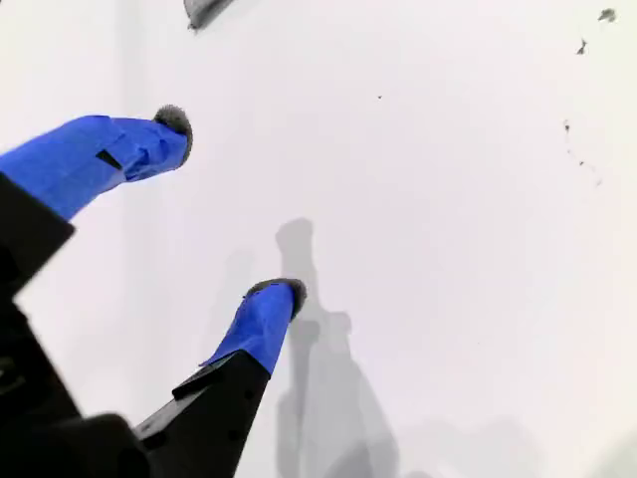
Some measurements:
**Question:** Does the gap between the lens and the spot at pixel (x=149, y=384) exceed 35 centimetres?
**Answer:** No.

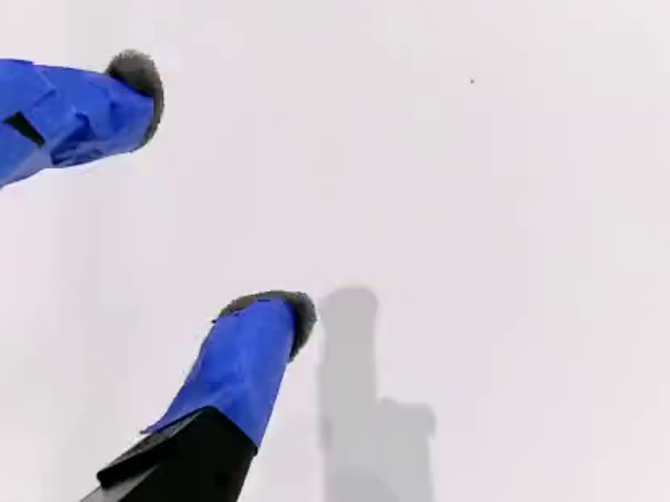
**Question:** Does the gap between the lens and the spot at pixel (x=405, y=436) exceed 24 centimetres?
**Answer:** No.

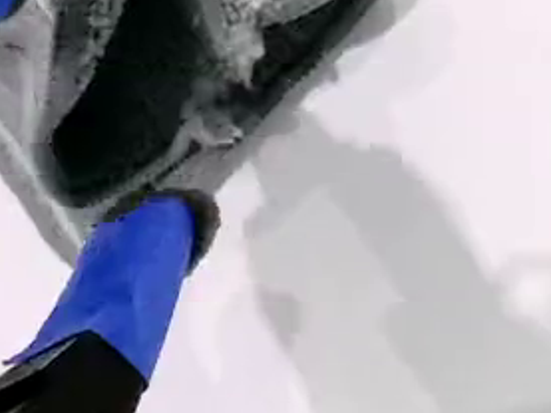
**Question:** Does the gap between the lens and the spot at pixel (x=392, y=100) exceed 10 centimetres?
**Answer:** Yes.

